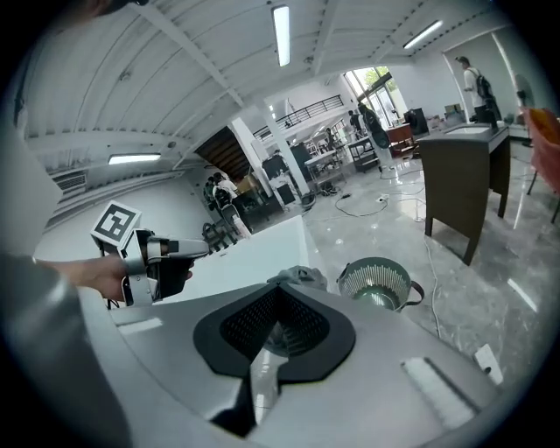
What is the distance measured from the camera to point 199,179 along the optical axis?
181.01 inches

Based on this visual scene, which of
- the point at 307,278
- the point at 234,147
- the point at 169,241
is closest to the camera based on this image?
the point at 169,241

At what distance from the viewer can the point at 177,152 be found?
114.60 inches

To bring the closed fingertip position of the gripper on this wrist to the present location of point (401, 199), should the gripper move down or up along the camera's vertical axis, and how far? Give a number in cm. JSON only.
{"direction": "up", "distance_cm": 29.8}

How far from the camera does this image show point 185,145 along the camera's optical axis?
2.774 m

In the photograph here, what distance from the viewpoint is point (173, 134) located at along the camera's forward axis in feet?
6.576

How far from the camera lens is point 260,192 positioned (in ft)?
11.362

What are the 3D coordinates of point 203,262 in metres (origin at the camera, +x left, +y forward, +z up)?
(0.727, 1.124, -0.409)

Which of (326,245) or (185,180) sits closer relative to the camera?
(326,245)

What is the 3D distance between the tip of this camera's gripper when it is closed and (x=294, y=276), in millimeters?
239

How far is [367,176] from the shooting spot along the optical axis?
8.029 ft

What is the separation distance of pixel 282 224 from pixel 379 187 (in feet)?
6.053

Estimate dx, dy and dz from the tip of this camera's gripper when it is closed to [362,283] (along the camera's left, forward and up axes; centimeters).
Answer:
(-51.6, 58.5, -34.1)

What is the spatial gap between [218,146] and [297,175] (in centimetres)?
261.2

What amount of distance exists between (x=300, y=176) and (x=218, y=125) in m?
2.342

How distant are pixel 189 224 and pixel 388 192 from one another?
16.249ft

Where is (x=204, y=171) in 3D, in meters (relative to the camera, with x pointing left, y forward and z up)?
(3.036, 4.736, 1.894)

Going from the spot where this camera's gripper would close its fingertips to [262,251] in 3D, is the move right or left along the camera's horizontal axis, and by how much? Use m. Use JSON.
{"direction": "left", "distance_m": 0.104}

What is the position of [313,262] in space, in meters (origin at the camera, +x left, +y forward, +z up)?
(-0.155, 0.584, -0.203)

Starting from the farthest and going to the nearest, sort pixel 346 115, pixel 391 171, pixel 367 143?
pixel 346 115 → pixel 367 143 → pixel 391 171

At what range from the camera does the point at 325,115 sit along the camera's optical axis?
19.667ft

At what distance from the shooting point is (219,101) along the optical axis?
2.080 metres

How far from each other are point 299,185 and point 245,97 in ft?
8.057

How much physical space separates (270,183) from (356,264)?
239.8cm

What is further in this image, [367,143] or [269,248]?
[367,143]

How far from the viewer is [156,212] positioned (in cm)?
280.2
